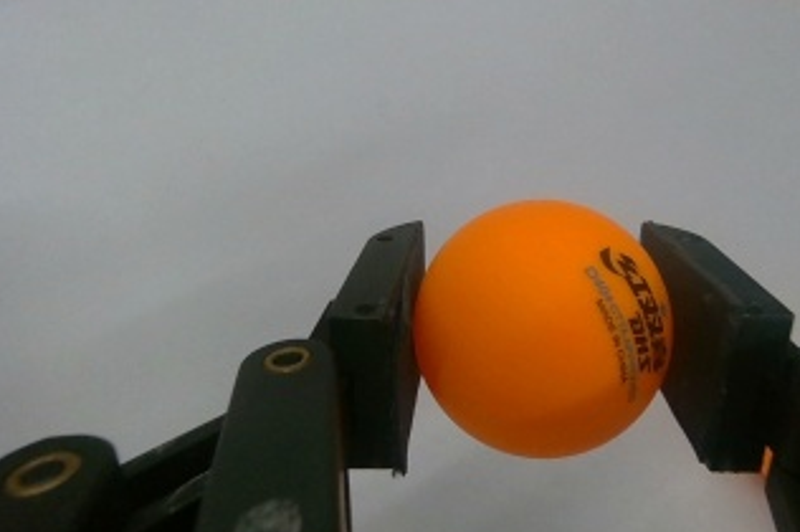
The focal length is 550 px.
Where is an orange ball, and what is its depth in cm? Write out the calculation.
Pixel: (545, 325)
Endpoints: (453, 238), (633, 419)
Size in the image = √((633 − 453)² + (419 − 238)²) = 255 px
Actual size ≈ 4.0 cm
Distance = focal length × actual size ÷ size in the image = 550 × 4.0 ÷ 255 = 8.6 cm
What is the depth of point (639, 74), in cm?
27.3
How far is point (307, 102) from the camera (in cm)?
23.2
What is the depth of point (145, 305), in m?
0.178
